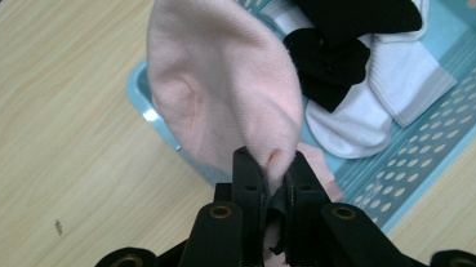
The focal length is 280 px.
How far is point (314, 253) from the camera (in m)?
0.081
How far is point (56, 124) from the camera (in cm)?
28.8
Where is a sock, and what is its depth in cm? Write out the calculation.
Pixel: (409, 81)
Edges: (374, 42), (429, 104)
Size in pixels = sqrt((429 - 374)^2 + (104 - 42)^2) = 83 px
Actual size ≈ 7.9 cm
Depth = focal length * actual size / size in pixels = 280 * 7.9 / 83 = 26.7 cm
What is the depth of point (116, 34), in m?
0.292
